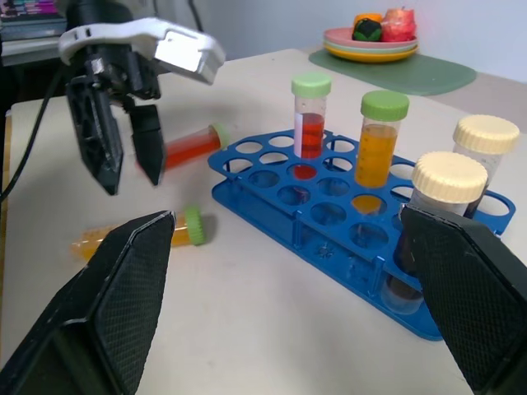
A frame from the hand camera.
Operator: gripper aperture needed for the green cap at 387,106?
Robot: 3.2 centimeters
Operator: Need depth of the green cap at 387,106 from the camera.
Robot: 22.9 centimeters
